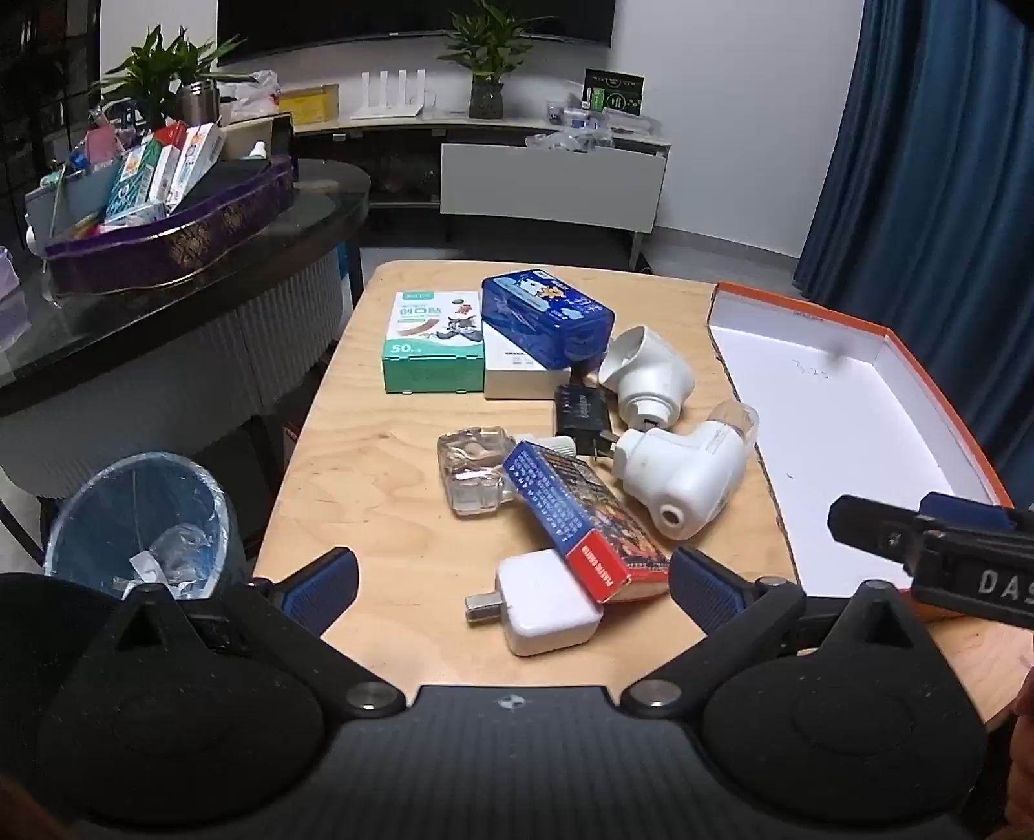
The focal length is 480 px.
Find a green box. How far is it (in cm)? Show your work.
Position in the image: (436, 339)
Endpoints: (384, 342), (482, 342)
Apparent size = 482 − 384 = 98 px
Real size ≈ 6.8 cm
Depth = focal length × real size / apparent size = 480 × 6.8 / 98 = 33.3 cm
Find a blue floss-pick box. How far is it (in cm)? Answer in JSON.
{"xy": [558, 325], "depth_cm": 30.0}
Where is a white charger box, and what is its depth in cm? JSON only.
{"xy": [515, 375], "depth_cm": 31.9}
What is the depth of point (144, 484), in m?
0.397
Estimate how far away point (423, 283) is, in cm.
45.9
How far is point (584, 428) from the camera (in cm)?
28.3
